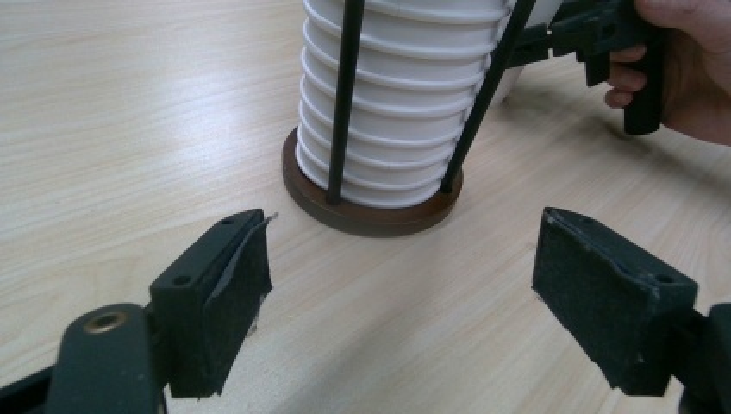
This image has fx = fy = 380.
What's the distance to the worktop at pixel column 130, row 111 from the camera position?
about 9.4 inches
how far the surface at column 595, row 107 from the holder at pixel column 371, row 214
about 11.0 inches
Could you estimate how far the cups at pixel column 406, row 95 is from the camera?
about 5.8 inches
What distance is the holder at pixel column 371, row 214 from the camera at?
about 7.4 inches
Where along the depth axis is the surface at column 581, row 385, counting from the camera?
about 6.1 inches
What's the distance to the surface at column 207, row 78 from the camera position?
about 11.1 inches
